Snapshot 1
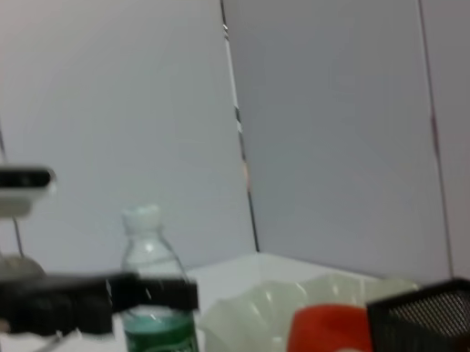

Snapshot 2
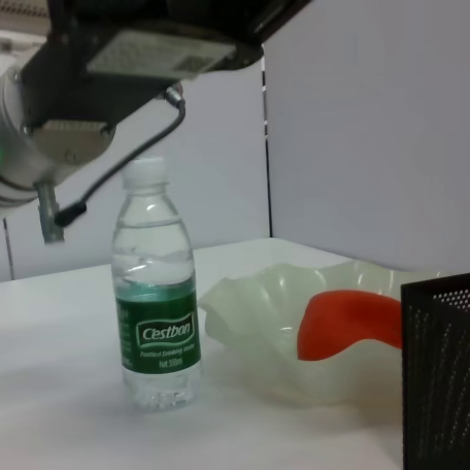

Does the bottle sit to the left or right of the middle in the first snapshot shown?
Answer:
Left.
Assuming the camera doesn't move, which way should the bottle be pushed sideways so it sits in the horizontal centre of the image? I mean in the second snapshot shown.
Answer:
Right.
